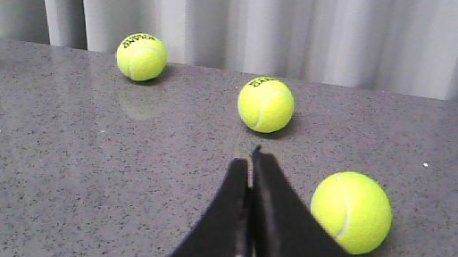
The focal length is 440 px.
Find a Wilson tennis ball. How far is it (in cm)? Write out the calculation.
Position in the image: (142, 53)
Edge pixels: (116, 57), (167, 57)
Apparent span = 167 - 116 = 51 px
True span ≈ 6.8 cm
Distance from the camera = focal length · true span / apparent span = 440 · 6.8 / 51 = 58.7 cm
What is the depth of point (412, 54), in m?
0.66
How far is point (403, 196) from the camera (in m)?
0.45
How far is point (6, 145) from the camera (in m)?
0.48
